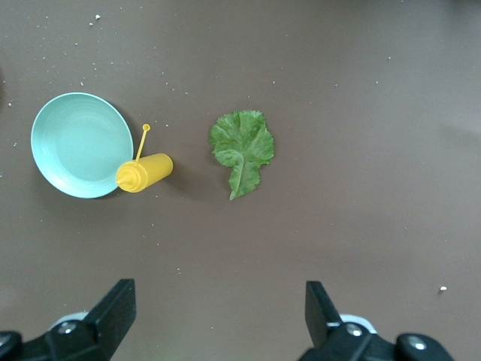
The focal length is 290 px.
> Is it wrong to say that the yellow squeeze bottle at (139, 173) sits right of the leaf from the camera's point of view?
Yes.
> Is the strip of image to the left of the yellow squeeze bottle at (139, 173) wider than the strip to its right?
No.
